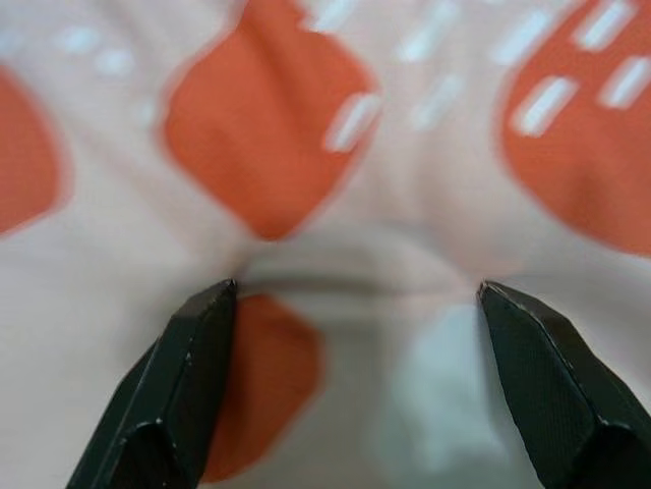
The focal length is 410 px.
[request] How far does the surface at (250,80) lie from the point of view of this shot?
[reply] 11.1 cm
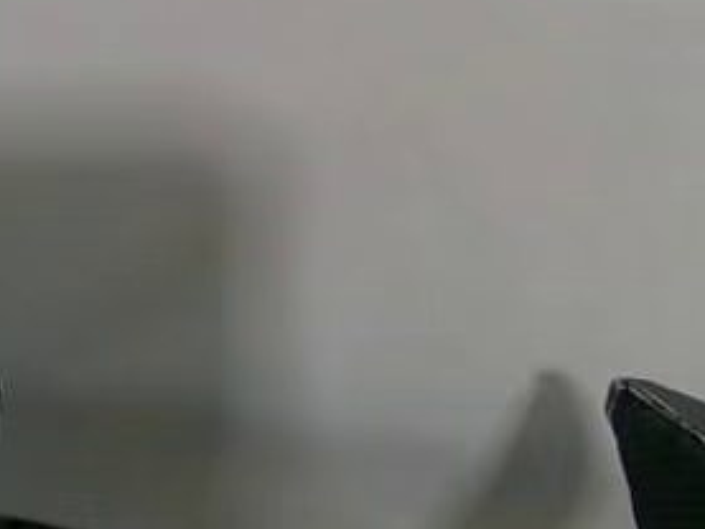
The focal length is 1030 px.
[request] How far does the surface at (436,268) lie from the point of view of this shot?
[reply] 13.4 cm
